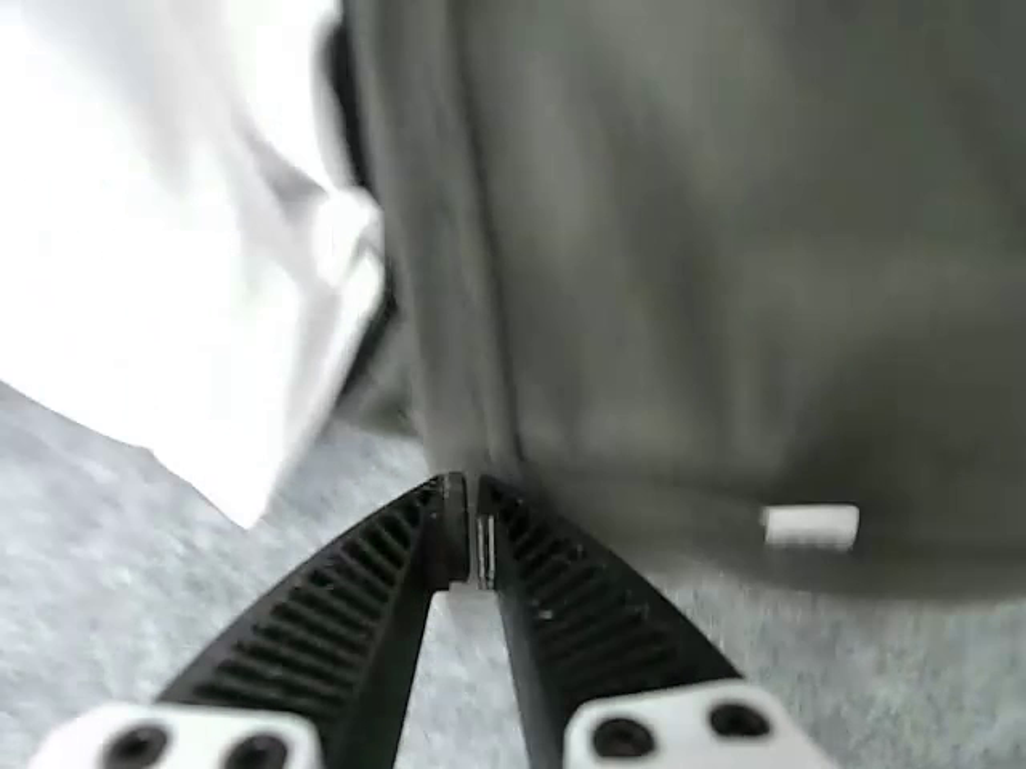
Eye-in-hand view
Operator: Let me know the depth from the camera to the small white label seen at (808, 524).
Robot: 139 millimeters
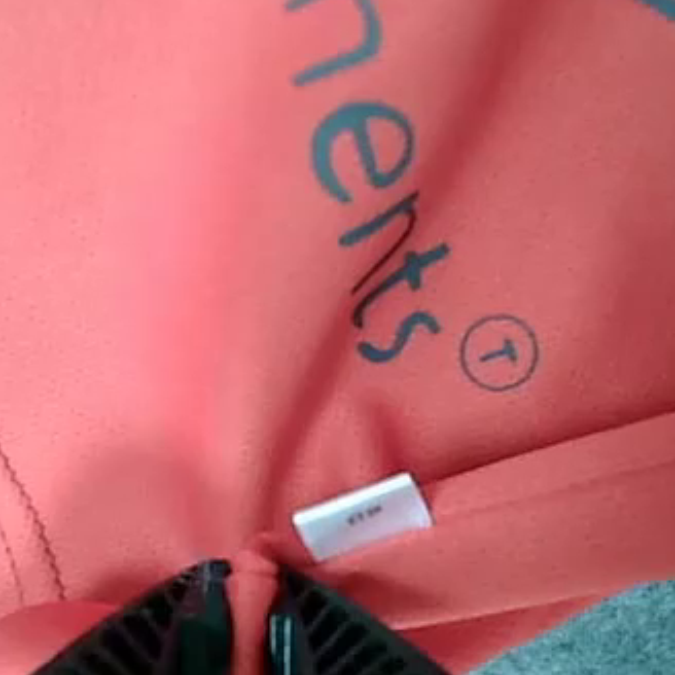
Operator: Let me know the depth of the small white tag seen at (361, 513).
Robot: 146 millimeters
